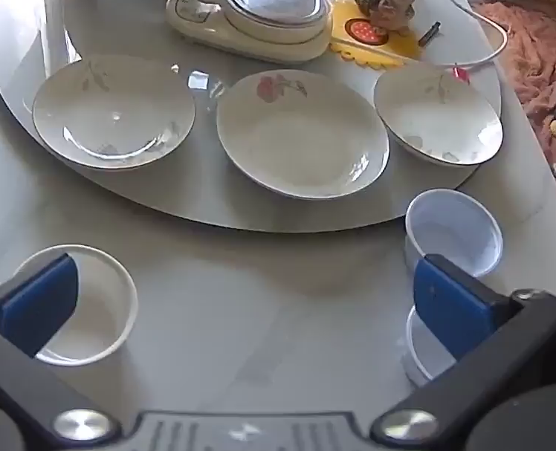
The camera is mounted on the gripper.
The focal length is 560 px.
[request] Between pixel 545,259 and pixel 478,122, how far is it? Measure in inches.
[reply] 8.4 in.
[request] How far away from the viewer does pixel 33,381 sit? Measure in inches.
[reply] 2.8 in.
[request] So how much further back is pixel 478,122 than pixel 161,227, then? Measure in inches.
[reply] 6.2 in.
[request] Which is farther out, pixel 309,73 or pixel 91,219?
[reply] Pixel 309,73.
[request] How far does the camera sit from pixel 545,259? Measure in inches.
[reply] 26.1 in.
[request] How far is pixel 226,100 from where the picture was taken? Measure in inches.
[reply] 25.0 in.
